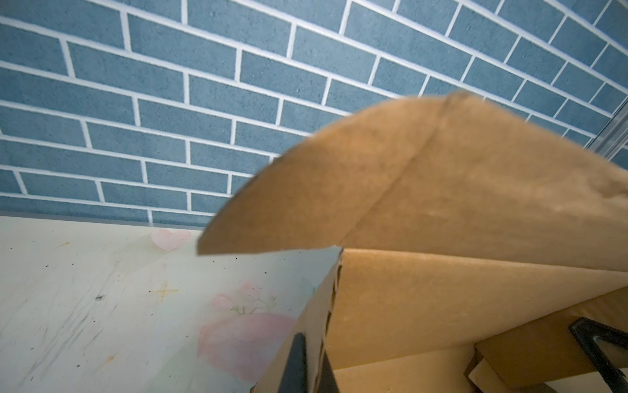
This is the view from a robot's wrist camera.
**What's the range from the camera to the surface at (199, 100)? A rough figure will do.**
It's about 30 cm away.

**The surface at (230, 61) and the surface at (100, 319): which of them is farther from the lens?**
Looks like the surface at (230, 61).

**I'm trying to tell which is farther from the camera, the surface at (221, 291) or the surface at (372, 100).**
The surface at (372, 100) is the more distant one.

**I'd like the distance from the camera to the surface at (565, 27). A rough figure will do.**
Roughly 35 cm from the viewpoint.

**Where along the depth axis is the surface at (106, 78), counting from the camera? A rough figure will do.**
That's 27 cm.

